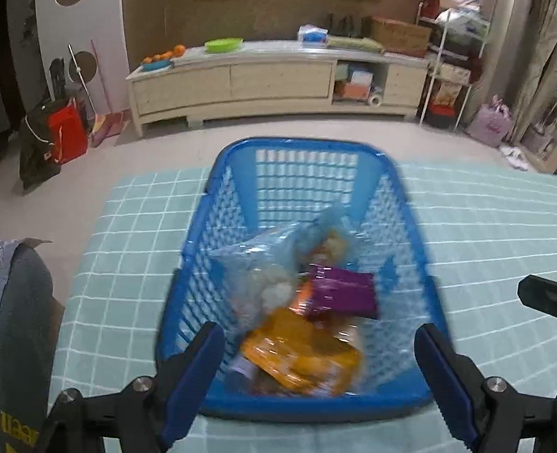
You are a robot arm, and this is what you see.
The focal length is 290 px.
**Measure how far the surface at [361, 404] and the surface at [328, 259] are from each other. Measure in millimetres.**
Around 188 mm, point to point.

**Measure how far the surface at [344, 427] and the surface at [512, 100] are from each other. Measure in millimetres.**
Around 2261 mm, point to point.

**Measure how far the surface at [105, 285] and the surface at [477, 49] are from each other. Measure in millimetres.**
Around 2018 mm, point to point.

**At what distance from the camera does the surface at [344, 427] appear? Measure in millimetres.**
Estimated at 206 mm.

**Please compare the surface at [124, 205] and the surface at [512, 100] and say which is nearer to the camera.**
It's the surface at [124, 205].

